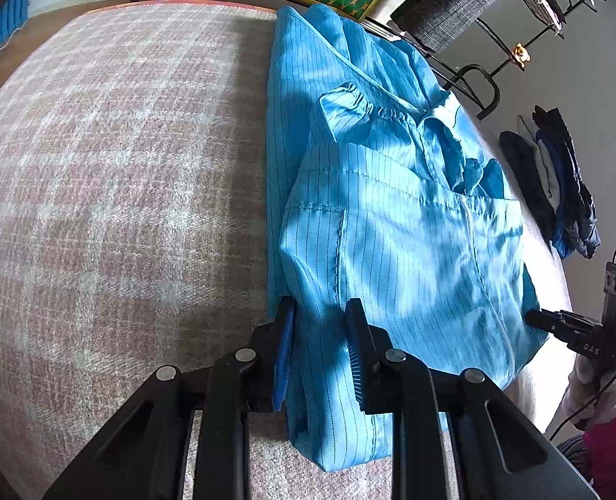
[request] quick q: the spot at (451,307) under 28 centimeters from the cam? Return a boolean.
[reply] true
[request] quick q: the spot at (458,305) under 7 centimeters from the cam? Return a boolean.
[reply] false
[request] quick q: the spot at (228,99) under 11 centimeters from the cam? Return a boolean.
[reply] false
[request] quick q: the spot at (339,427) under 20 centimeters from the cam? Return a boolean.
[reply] true
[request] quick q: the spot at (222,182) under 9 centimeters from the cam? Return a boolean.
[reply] false
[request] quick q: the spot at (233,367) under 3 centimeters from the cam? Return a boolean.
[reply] false
